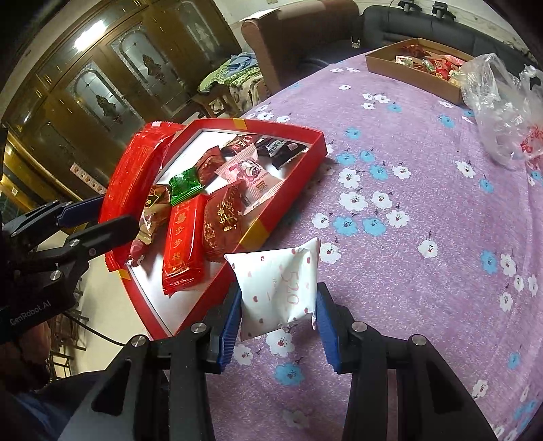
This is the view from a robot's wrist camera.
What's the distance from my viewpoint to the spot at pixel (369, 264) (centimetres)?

16

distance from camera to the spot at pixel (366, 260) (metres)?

0.16

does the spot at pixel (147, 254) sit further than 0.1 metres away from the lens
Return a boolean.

true

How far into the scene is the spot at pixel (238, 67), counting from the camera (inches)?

59

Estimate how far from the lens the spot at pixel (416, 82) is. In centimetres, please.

23

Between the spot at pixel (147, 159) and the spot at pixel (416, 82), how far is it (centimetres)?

41

